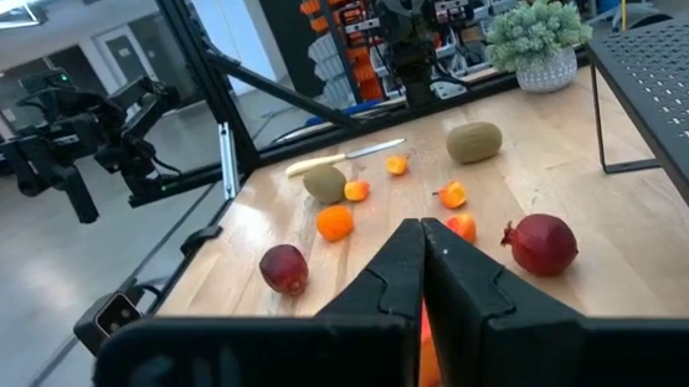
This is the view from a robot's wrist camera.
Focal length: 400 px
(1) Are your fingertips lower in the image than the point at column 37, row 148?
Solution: yes
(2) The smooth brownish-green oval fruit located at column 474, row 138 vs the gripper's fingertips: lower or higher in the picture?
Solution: higher
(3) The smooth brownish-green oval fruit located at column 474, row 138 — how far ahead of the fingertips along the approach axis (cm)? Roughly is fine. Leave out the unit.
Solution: 39
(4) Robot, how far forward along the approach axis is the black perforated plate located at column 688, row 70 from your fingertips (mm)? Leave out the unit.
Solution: 151
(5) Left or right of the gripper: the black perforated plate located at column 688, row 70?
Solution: right
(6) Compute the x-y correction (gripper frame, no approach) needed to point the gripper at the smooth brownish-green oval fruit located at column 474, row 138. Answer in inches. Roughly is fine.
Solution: right by 4; down by 4
